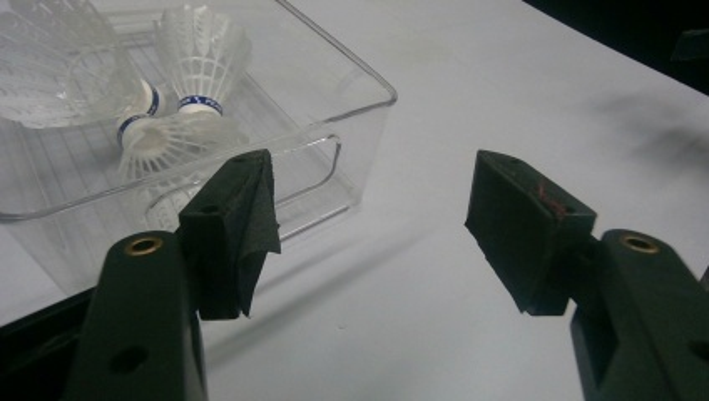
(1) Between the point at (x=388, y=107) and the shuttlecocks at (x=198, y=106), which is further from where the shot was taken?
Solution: the shuttlecocks at (x=198, y=106)
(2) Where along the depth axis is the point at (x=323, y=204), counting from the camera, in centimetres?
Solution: 22.6 centimetres
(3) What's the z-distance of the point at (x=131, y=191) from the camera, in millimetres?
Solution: 115 millimetres
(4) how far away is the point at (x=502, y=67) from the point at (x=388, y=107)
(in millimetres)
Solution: 307 millimetres
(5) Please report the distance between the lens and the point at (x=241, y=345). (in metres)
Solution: 0.162 metres
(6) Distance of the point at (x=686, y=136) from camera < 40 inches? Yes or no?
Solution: yes
